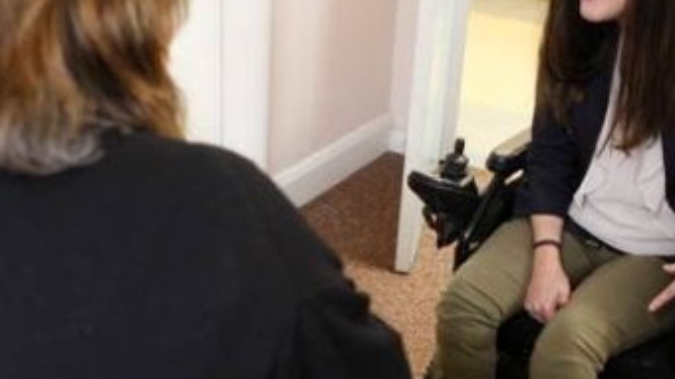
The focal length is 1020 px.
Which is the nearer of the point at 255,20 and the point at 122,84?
the point at 122,84

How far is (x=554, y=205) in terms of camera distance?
67.7 inches

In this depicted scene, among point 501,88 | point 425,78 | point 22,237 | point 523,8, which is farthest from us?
point 523,8

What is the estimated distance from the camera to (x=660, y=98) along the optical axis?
159 centimetres

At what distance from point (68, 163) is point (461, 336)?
987mm

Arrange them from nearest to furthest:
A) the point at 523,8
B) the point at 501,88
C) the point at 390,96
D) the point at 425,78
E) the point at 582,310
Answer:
the point at 582,310 → the point at 425,78 → the point at 390,96 → the point at 501,88 → the point at 523,8

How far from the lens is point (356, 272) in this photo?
2.65 m

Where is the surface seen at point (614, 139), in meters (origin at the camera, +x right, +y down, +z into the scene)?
(0.44, -0.08, 1.67)

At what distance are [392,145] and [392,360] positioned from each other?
100 inches

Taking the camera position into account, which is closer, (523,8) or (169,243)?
(169,243)

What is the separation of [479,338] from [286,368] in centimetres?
89

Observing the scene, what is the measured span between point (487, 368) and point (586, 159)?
15.3 inches

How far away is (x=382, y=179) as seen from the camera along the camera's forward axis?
3204mm

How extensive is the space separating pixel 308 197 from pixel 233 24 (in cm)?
66

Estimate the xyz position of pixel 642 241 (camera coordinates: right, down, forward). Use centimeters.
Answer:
(49, 8, 168)

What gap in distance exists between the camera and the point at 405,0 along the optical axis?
3.17m

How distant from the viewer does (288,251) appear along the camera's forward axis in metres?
0.78

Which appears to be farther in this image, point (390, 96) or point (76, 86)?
point (390, 96)

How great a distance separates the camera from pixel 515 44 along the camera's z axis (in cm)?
457

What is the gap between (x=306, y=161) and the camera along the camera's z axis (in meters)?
3.01

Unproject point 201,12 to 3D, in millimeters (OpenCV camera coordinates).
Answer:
(-336, -435, 2524)

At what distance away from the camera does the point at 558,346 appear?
151 centimetres

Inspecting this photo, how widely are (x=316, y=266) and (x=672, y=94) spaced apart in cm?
95
